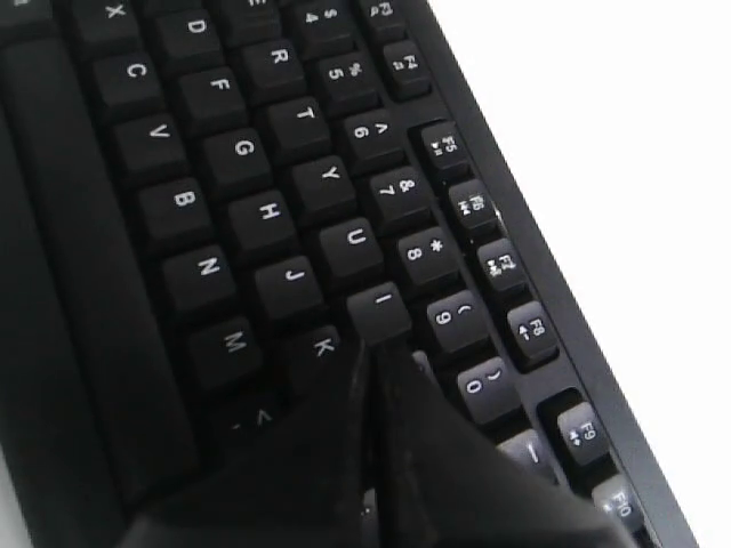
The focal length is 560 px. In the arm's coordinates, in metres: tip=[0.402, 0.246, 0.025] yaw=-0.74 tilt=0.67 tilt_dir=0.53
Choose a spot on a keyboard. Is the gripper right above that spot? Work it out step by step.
Keyboard: at (247, 182)
Spot straight below the gripper: (352, 408)
Gap right in the picture ≈ -0.029 m
Gap up in the picture ≈ 0.057 m
Picture right, in the arm's axes = (cos(yaw), sin(yaw)) = (cos(-0.74), sin(-0.74)) = (0.738, -0.674)
Picture up, in the arm's axes = (-sin(yaw), cos(yaw)) = (0.674, 0.738)
Move = gap right × picture right + gap up × picture up = -0.029 × (0.738, -0.674) + 0.057 × (0.674, 0.738) = (0.017, 0.062) m
Target = tip + move = (0.402, 0.246) + (0.017, 0.062) = (0.419, 0.308) m
Distance to move = √(0.017² + 0.062²) = 0.064 m
Lined up (within 0.02 m)? 0.064 ≥ 0.02, so no
